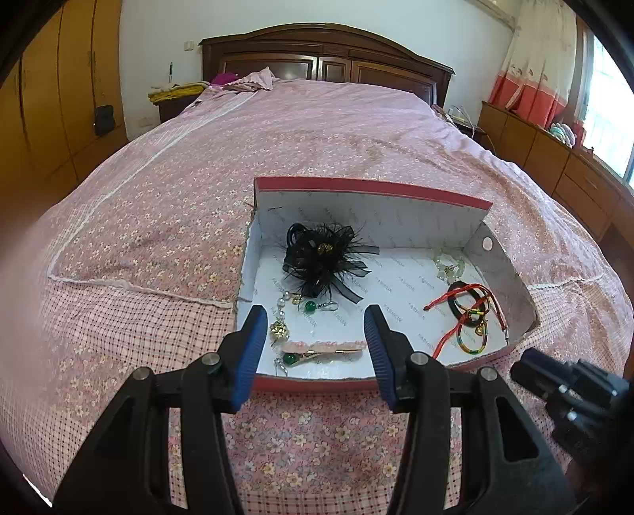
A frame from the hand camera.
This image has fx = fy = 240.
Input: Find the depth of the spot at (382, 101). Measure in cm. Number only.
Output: 119.9
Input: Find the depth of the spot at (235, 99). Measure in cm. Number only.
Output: 101.1
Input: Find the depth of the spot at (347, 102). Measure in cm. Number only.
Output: 108.2
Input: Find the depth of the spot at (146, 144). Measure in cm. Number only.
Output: 52.4
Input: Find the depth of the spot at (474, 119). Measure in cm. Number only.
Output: 175.2
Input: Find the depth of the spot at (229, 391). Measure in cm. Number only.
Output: 6.5
